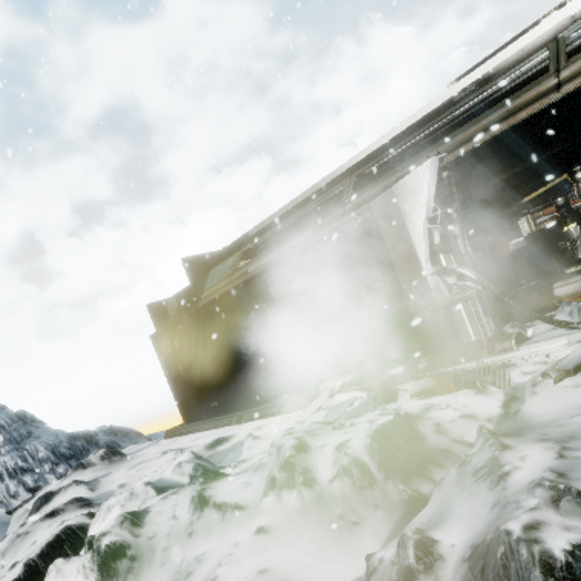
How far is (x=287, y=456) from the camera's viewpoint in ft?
16.6

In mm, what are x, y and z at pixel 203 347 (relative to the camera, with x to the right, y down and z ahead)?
(-2244, 1487, 12191)

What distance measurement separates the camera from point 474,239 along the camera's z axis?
17.0 m

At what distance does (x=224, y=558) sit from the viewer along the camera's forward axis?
4.41 metres

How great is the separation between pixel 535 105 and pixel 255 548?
21.1 feet

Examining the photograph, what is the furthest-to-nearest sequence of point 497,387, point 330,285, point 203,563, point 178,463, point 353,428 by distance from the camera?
1. point 330,285
2. point 178,463
3. point 497,387
4. point 353,428
5. point 203,563

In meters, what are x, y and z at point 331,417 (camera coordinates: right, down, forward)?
(0.63, 2.03, 7.59)

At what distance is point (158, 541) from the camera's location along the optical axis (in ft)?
17.6

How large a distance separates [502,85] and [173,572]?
27.5 ft

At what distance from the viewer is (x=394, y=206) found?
7.76m

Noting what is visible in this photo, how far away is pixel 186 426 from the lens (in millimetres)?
12347

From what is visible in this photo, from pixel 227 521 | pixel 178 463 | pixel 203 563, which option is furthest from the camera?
pixel 178 463

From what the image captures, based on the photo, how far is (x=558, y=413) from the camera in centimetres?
486

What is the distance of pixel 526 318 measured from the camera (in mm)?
11695

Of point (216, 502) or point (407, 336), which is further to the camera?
point (407, 336)

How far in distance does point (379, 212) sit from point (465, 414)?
12.3 ft

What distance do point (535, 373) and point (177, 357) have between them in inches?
366

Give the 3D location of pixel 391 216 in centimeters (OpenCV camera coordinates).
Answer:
(149, -105, 788)

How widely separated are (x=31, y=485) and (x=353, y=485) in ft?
35.7

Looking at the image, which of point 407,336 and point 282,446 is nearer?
point 282,446

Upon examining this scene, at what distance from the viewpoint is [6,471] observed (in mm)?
11830

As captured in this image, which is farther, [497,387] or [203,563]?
[497,387]

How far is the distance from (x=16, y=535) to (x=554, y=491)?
8.42m
